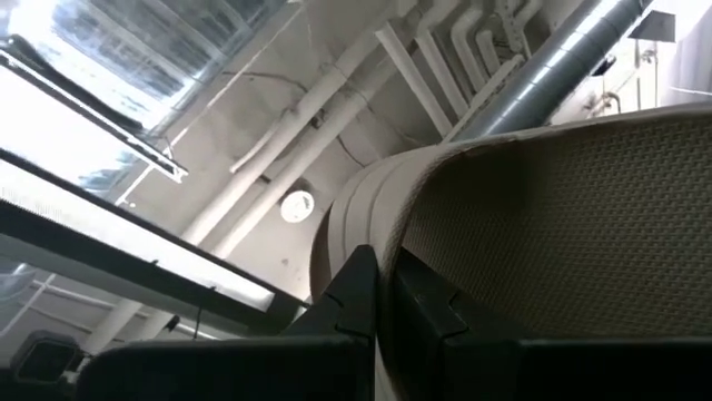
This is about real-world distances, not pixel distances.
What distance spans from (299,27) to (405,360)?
1.667 m

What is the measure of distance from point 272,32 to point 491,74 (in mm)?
1380

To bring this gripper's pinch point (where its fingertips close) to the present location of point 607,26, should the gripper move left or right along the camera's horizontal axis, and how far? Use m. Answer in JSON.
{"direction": "right", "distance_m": 1.352}

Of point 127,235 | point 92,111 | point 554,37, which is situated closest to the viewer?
point 127,235

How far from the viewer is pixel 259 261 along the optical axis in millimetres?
2090

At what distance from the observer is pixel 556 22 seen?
2413 millimetres

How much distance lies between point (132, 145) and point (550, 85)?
198.0 centimetres

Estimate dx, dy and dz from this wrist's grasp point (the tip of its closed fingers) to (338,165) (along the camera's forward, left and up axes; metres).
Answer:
(1.952, 0.095, 0.203)

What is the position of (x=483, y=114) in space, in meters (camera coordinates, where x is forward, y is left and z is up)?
(2.042, -0.734, 0.473)

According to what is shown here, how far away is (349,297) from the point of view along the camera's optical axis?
7.2cm

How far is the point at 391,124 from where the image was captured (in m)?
2.078

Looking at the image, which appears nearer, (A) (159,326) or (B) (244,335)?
(B) (244,335)

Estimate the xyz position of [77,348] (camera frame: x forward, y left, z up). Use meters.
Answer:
(0.424, 0.328, -0.178)

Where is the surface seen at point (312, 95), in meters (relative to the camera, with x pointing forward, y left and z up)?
(1.648, 0.190, 0.467)

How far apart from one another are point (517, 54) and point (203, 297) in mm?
2116

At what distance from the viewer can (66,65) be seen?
36.80 inches

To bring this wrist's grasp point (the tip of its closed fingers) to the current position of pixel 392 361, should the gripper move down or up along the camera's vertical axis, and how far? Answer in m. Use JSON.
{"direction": "down", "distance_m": 0.020}

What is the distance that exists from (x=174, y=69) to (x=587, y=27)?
2.053m

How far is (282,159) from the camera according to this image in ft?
5.987

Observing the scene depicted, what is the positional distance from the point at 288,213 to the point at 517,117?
1353mm

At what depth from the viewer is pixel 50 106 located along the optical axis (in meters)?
0.980

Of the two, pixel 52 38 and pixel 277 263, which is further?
pixel 277 263

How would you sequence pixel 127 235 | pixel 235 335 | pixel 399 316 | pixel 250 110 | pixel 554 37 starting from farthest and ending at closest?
pixel 554 37
pixel 250 110
pixel 235 335
pixel 127 235
pixel 399 316

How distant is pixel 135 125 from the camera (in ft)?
3.671

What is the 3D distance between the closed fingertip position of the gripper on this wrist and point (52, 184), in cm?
91.1

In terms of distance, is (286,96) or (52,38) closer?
(52,38)

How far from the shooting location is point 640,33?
2.308 metres
